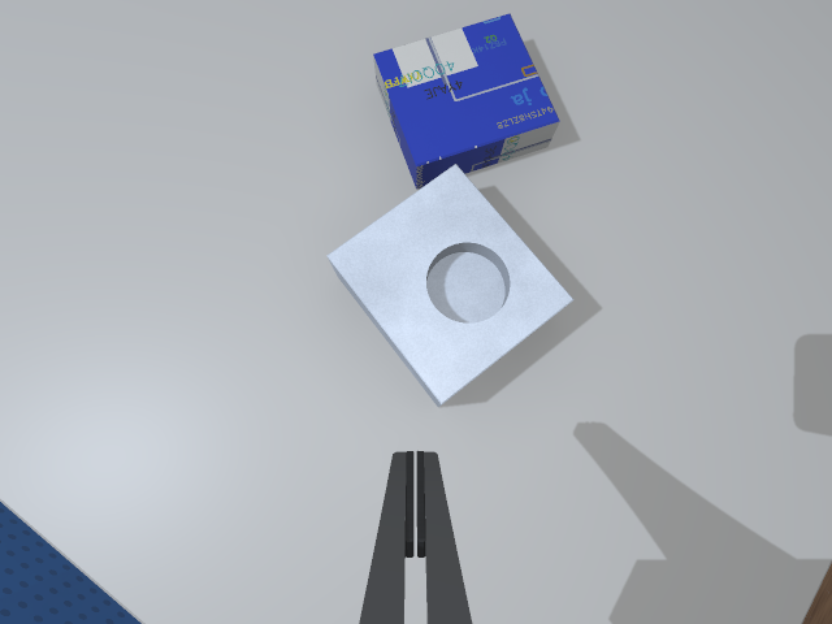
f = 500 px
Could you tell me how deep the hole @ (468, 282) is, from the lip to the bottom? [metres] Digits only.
0.011

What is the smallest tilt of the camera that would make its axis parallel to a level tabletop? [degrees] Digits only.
77

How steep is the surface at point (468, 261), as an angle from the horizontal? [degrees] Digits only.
0

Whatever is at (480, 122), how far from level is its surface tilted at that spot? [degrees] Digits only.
0

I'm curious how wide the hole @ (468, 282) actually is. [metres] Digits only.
0.033

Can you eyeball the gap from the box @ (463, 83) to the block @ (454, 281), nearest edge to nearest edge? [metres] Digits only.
0.008

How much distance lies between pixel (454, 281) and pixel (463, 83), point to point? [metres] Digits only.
0.092

